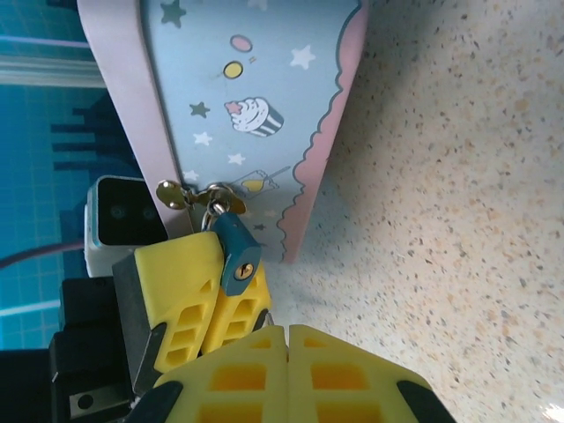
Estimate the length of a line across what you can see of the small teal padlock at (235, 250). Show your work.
Physical size ~ 3.6 cm
Opposite edges: (220, 203), (247, 286)
Size in pixels = sqrt((247 - 220)**2 + (286 - 203)**2) = 87 px
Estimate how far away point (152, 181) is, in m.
0.140
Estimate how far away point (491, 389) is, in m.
0.141
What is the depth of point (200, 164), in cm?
13.4
